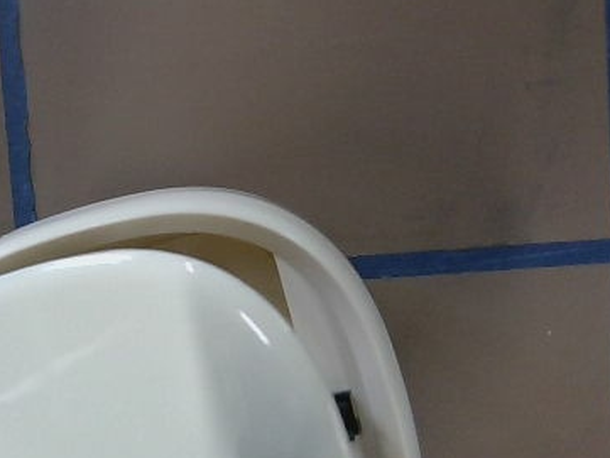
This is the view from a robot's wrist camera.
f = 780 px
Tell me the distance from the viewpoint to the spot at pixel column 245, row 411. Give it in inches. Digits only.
7
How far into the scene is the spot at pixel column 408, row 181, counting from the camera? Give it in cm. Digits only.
32
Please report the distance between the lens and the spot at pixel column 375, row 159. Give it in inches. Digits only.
12
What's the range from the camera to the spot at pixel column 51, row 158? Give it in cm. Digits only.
31
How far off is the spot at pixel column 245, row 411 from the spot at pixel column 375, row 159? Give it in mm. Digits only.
157
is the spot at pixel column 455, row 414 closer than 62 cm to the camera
Yes.
